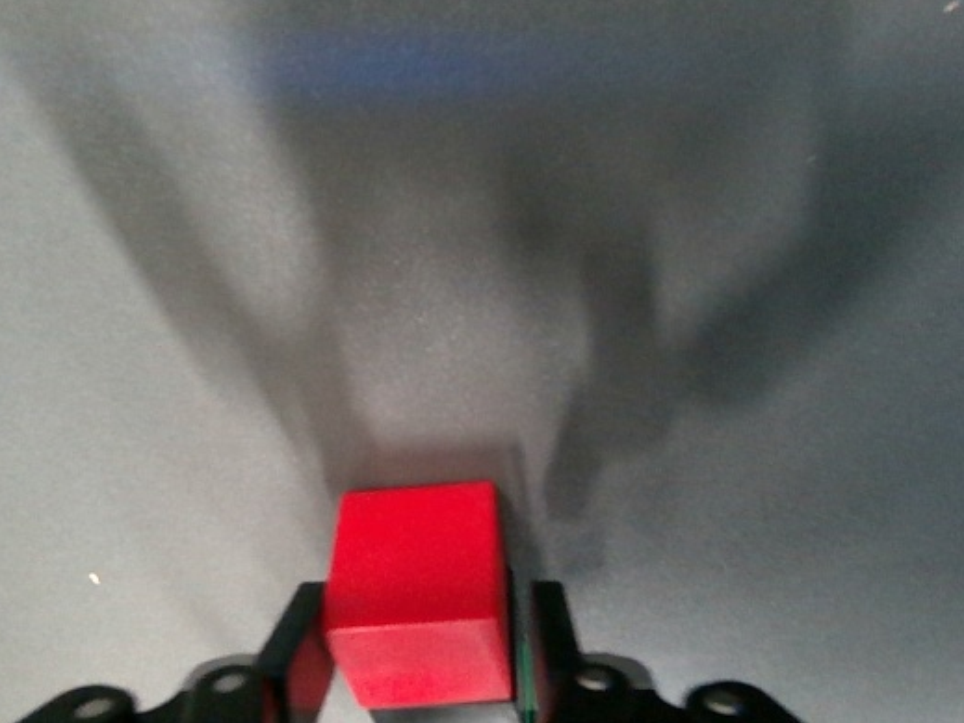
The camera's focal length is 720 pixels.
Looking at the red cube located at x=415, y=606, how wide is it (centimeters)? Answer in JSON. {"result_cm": 3.6}
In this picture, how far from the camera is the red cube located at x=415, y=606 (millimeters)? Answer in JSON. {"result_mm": 140}
